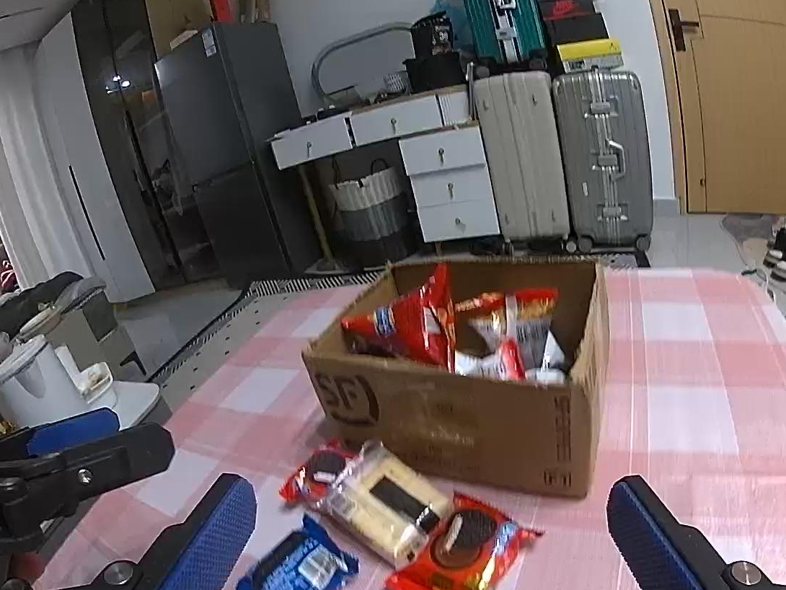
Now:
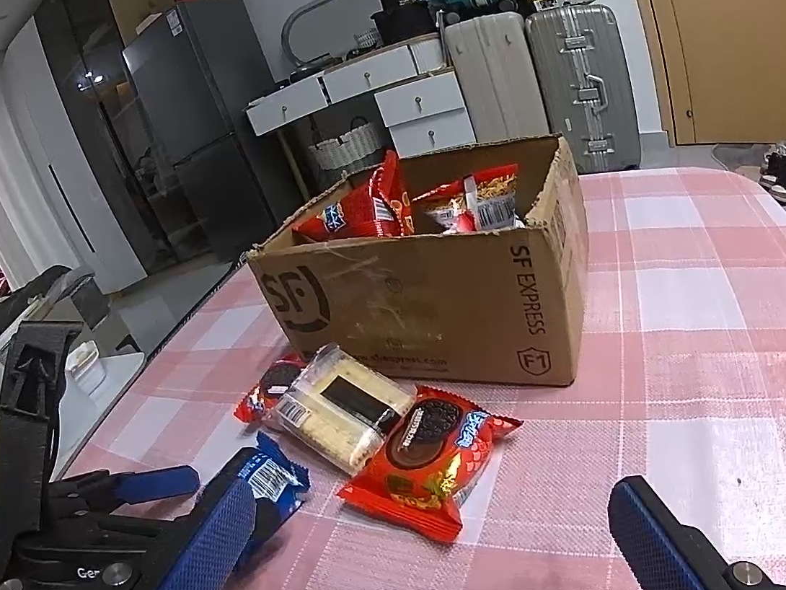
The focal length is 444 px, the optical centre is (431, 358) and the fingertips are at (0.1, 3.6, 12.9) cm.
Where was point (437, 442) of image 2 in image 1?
[475, 548]
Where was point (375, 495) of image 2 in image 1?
[418, 586]
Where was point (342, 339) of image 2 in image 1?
[386, 438]
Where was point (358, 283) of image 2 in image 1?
[409, 396]
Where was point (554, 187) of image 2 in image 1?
[592, 335]
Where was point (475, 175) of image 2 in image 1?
[516, 293]
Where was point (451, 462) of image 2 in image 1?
[486, 566]
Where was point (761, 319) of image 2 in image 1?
[753, 443]
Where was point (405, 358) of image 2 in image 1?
[442, 461]
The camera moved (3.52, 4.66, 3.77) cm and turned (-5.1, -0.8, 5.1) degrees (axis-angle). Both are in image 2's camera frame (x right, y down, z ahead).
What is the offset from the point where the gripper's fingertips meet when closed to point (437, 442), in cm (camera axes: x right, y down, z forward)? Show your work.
In image 1: (475, 548)
Lens distortion: too large to triangulate
Depth by eye ≈ 22.0 cm
Right of the camera = (x - centre x) * depth / focal length = (437 - 431) * 22.0 / 444 = 0.3 cm
Down from the camera = (y - centre y) * depth / focal length = (442 - 358) * 22.0 / 444 = 4.2 cm
From the fingertips = (right, down, depth) - fingertips = (0.3, 4.2, 22.0) - (0.1, 3.6, 12.9) = (0.2, 0.6, 9.1) cm
Between the fingers? no
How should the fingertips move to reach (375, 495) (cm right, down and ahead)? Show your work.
In image 1: (418, 586)
Lens distortion: large, but it has little effect on this depth
Corrected for the turn = (418, 586) rotated by (5.1, 0.8, -5.1) degrees = (442, 538)
Disparity in x = 442 - 375 = 67 px
Pixels from centre = 442 - 431 = 11 px
Depth = (focal length * move right - pixels from centre * move ahead) / disparity = (444 * 3.52 - 11 * 3.77) / 67 = (1562.88 - 41.47) / 67 = 1521.41 / 67 = 22.7 cm
Right of the camera ≈ -3.0 cm
Down from the camera ≈ 7.2 cm
From the fingertips = (right, down, depth) - fingertips = (-3.0, 7.2, 22.7) - (0.1, 3.6, 12.9) = (-3.1, 3.6, 9.8) cm
Between the fingers? no
